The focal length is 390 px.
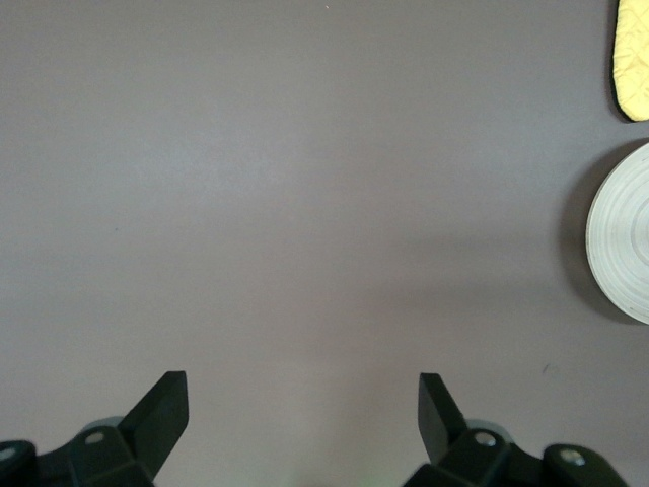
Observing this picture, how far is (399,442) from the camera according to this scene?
686mm

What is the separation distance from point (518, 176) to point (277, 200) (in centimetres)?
38.5

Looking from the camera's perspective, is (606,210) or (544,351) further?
(544,351)

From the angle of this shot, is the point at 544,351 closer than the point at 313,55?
No

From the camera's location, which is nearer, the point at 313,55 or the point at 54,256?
the point at 313,55

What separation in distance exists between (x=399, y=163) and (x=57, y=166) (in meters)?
0.55

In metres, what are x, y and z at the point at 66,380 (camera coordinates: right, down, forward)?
(-0.459, 0.234, 0.684)

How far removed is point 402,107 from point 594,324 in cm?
47.9

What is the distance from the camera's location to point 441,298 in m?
0.65

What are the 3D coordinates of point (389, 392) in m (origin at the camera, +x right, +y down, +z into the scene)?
(0.107, 0.247, 0.673)

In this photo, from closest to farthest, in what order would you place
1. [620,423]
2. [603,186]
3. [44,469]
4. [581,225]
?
[44,469]
[603,186]
[581,225]
[620,423]

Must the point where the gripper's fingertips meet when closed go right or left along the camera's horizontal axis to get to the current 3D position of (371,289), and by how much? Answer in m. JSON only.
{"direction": "right", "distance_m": 0.083}

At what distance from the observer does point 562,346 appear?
0.66m

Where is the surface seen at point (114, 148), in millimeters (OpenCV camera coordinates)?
(-344, -160, 628)

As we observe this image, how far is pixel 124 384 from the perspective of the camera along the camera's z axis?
68.3 centimetres

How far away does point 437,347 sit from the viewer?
25.99 inches

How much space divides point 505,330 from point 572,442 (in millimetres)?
241

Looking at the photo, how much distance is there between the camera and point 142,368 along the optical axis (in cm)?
67.8

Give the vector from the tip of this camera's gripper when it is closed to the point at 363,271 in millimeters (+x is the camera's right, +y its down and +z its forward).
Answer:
(69, -24, 480)

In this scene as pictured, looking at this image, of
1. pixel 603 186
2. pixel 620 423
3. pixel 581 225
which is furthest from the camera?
pixel 620 423

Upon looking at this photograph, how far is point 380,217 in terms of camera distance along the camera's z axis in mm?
632

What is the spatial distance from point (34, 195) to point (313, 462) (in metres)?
0.66

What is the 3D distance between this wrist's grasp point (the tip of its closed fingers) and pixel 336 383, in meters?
0.54

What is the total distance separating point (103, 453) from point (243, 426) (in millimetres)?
652

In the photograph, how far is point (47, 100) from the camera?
24.44 inches

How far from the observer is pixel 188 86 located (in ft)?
2.01

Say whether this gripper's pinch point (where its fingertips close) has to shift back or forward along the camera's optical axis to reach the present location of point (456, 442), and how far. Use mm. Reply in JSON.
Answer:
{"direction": "back", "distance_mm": 57}
